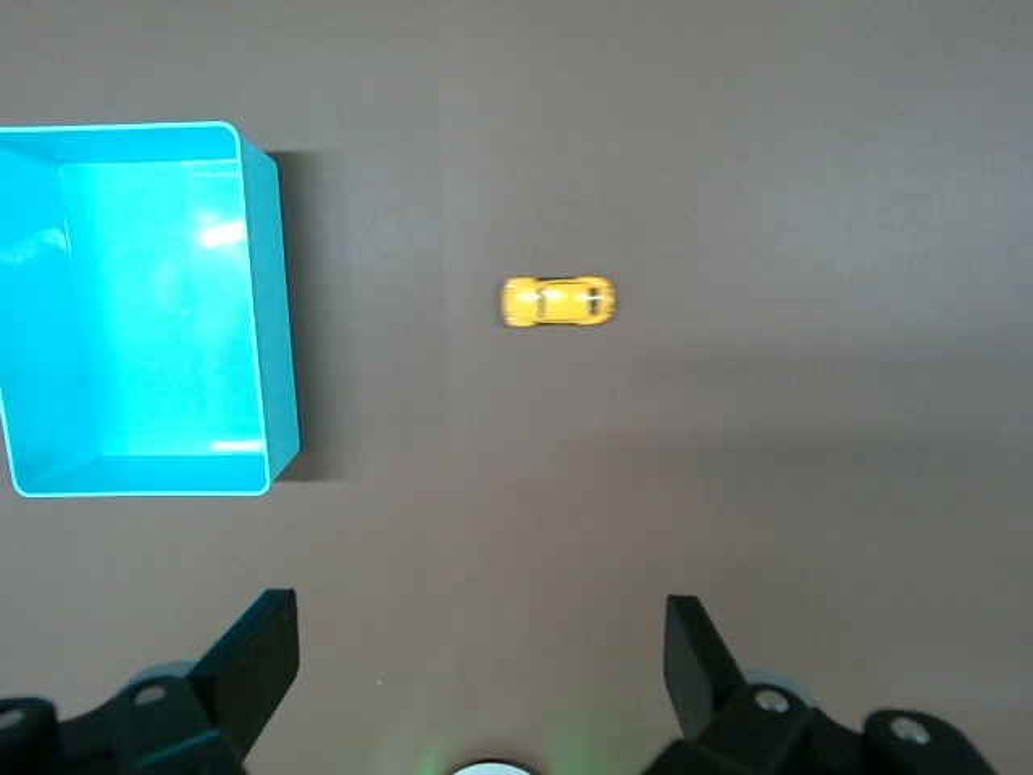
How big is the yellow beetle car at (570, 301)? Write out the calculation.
Actual size ≈ 11.3 cm
Edge pixels: (501, 303), (615, 300)
Apparent size = √((615 − 501)² + (303 − 300)²) = 114 px
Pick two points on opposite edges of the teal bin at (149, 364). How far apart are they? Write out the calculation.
Actual size ≈ 32.5 cm
Edge pixels: (146, 125), (149, 495)
Apparent size = √((149 − 146)² + (495 − 125)²) = 370 px
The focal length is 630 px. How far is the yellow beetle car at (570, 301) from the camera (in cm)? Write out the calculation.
Distance from the camera = focal length × actual size ÷ apparent size = 630 × 11.3 ÷ 114 = 62.4 cm
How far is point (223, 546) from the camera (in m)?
0.682
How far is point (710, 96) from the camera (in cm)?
58.5
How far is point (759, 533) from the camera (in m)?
0.664
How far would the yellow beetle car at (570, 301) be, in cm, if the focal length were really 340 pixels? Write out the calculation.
Distance from the camera = focal length × actual size ÷ apparent size = 340 × 11.3 ÷ 114 = 33.7 cm
